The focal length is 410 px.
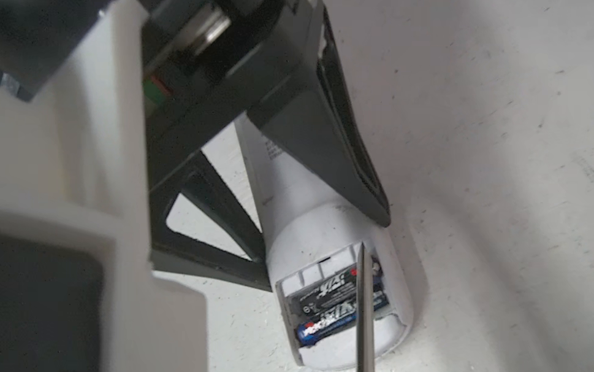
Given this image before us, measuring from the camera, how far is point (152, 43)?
0.101m

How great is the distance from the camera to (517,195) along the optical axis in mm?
153

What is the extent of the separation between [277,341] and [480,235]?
10.2 centimetres

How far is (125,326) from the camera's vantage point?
0.074 metres

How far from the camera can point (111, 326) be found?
0.072 metres

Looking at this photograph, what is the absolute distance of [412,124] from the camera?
7.25 inches

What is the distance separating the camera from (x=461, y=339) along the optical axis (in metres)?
0.149

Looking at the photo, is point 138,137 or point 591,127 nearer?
point 138,137

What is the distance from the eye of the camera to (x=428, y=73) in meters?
0.187

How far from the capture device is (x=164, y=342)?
0.079 m

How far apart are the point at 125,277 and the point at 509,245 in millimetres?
135

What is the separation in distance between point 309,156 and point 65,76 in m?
0.065

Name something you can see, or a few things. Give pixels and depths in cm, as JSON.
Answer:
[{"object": "batteries", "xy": [325, 309], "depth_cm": 16.2}]

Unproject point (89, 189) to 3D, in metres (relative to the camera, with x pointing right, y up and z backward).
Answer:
(-0.038, -0.001, -0.084)

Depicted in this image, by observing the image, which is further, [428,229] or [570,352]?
[428,229]

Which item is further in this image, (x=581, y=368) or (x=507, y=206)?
(x=507, y=206)

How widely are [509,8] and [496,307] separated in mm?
120

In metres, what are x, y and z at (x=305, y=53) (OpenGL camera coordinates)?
(0.003, 0.032, -0.112)
